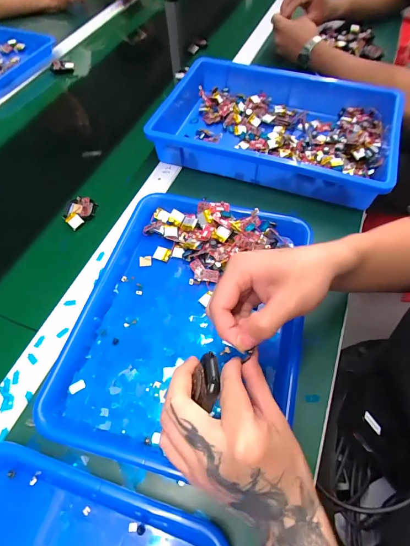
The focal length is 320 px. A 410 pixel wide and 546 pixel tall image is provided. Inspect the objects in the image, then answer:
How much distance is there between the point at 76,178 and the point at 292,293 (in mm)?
1293

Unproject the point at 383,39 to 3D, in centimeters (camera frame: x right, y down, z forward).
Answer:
(45.4, -59.2, 80.3)

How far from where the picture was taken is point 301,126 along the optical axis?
560 mm

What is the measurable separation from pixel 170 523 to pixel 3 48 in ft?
3.23

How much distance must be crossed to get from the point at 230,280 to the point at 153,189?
318 mm

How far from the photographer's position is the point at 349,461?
370mm

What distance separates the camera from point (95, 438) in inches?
12.07

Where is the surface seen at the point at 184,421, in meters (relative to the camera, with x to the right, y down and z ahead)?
(-0.013, 0.096, 0.205)

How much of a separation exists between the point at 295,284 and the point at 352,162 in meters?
0.34

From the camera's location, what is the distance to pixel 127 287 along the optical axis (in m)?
0.41

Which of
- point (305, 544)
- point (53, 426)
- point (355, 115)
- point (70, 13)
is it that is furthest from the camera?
point (70, 13)

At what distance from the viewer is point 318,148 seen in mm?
519

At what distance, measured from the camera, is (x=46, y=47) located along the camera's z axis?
0.73 metres

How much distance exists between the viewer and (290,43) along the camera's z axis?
71.9cm

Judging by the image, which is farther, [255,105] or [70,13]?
[70,13]

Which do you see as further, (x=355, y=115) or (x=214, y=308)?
(x=355, y=115)

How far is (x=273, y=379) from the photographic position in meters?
0.34

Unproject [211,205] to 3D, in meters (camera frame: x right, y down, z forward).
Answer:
(0.008, -0.094, 0.443)

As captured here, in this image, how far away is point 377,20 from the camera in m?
0.75

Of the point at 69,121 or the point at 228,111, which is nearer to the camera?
the point at 228,111

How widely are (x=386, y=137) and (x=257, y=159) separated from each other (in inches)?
9.01

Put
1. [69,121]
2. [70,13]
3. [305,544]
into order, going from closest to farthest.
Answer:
[305,544], [70,13], [69,121]

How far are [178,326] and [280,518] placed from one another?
0.697 ft
